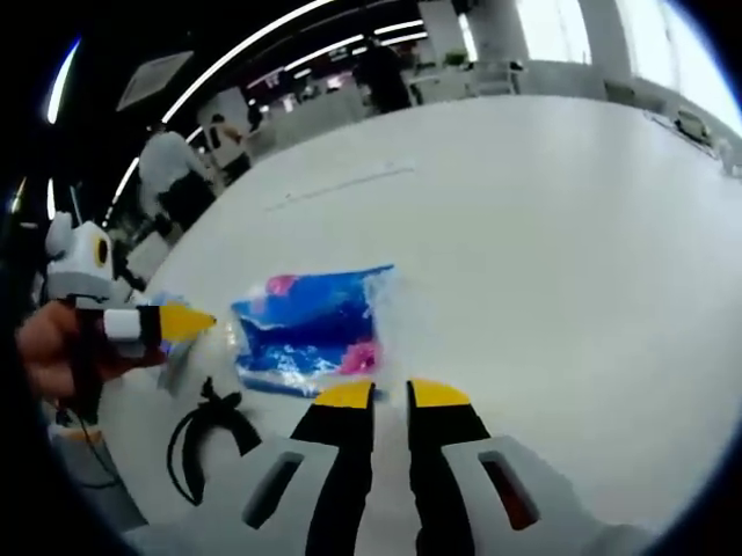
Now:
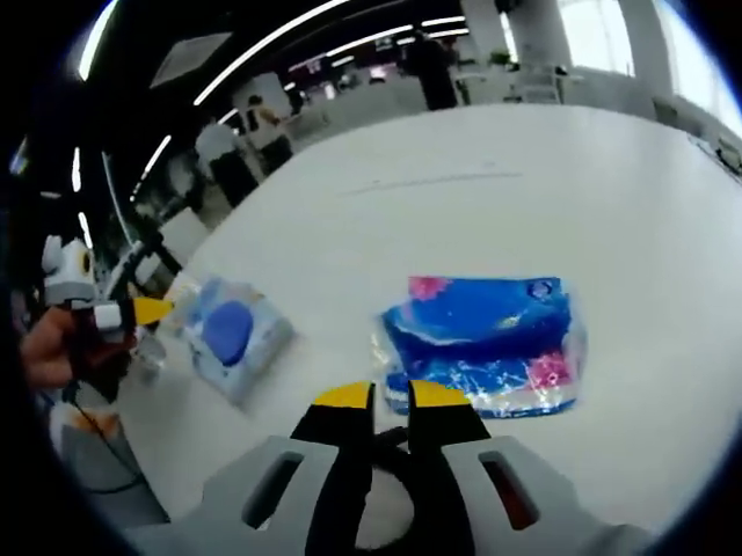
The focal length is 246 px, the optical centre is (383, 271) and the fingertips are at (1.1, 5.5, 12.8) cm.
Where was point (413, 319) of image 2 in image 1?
[263, 310]
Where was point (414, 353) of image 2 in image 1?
[259, 339]
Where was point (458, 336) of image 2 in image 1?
[279, 322]
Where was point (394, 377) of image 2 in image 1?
[242, 358]
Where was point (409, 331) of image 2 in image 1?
[247, 319]
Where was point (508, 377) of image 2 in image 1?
[322, 360]
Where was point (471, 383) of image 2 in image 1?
[290, 364]
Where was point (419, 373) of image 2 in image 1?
[261, 356]
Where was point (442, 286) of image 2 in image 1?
[291, 283]
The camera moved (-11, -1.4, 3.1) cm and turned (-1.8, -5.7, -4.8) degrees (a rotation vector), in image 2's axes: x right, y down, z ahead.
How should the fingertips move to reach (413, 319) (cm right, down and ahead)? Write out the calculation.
Same point in image 1: (263, 310)
Lens distortion: too large to triangulate
Estimated depth ≈ 16.0 cm
Right of the camera = (x − centre x) × depth ÷ focal length = (413 − 383) × 16.0 ÷ 246 = 2.0 cm
Down from the camera = (y − centre y) × depth ÷ focal length = (319 − 271) × 16.0 ÷ 246 = 3.1 cm
From the fingertips = (right, down, depth) − fingertips = (2.0, 3.1, 16.0) − (1.1, 5.5, 12.8) = (0.9, -2.4, 3.2) cm
Between the fingers? no
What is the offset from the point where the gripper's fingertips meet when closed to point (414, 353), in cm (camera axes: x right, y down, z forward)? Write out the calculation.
Same point in image 1: (259, 339)
Lens distortion: too large to triangulate
Estimated depth ≈ 15.7 cm
Right of the camera ≈ 2.1 cm
Down from the camera ≈ 5.5 cm
From the fingertips = (right, down, depth) − fingertips = (2.1, 5.5, 15.7) − (1.1, 5.5, 12.8) = (1.0, 0.0, 2.9) cm
Between the fingers? no
